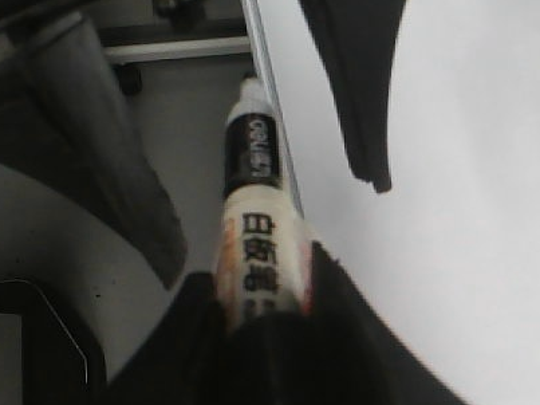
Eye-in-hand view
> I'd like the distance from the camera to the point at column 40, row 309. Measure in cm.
94.9 centimetres
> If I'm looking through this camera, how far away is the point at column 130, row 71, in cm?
126.6 centimetres
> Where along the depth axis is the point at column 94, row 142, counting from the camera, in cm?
13.9 centimetres
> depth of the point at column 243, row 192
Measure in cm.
13.1 centimetres
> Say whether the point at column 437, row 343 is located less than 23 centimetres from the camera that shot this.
nope
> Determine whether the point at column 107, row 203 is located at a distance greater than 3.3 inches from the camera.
yep
